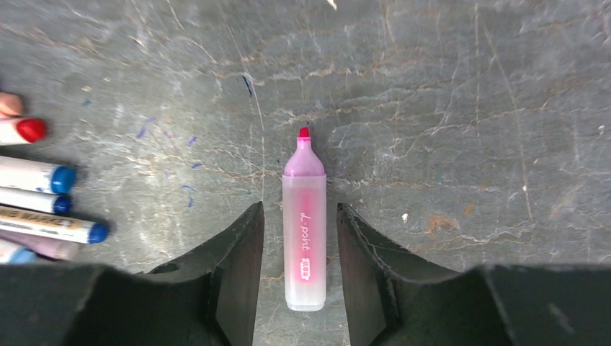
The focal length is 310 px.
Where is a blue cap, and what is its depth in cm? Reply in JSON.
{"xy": [64, 174], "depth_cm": 16.2}
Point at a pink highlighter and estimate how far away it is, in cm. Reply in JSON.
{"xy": [304, 176], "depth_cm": 16.2}
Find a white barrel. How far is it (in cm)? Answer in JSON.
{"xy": [21, 221], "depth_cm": 16.3}
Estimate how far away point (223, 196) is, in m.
0.176
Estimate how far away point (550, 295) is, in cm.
3.2
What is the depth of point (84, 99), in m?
0.164
